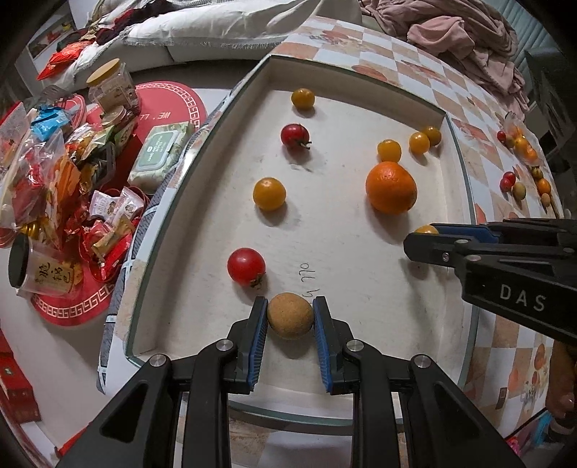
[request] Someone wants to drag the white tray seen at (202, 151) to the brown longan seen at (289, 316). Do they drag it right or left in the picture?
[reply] right
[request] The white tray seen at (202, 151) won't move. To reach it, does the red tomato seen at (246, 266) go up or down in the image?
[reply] up
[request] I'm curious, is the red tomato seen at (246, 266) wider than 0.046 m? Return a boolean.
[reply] False
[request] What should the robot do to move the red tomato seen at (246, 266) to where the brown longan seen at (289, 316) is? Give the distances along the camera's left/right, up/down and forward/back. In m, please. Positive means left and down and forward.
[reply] (-0.023, 0.023, -0.013)
